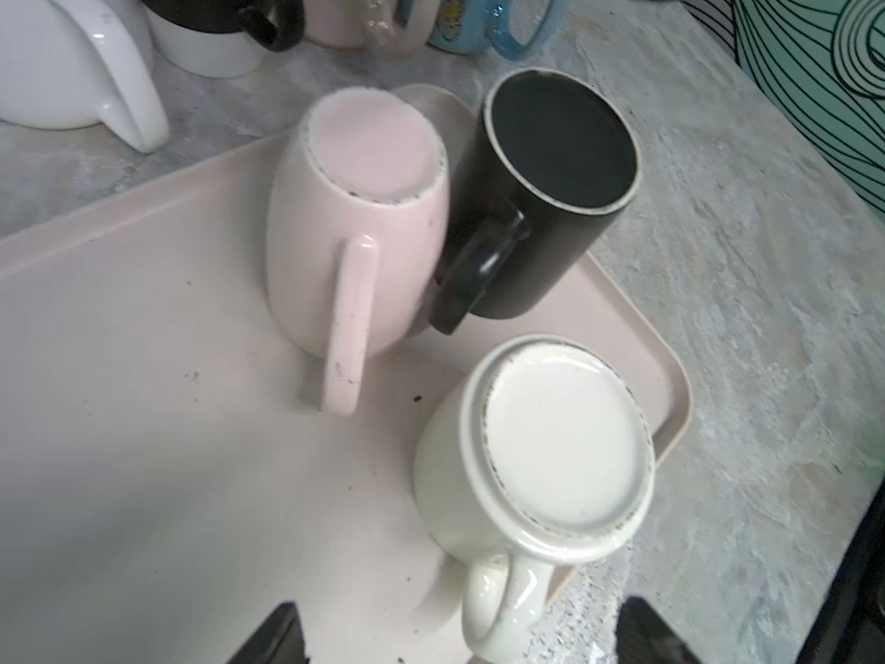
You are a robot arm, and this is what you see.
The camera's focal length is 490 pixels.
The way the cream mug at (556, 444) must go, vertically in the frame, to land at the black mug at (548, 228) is up.
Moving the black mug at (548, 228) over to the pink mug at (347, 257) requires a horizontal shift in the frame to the left.
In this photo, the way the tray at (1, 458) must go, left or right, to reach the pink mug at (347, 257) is right.
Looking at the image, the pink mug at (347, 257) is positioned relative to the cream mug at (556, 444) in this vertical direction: up.
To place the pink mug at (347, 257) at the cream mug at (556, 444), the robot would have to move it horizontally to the right in the image.
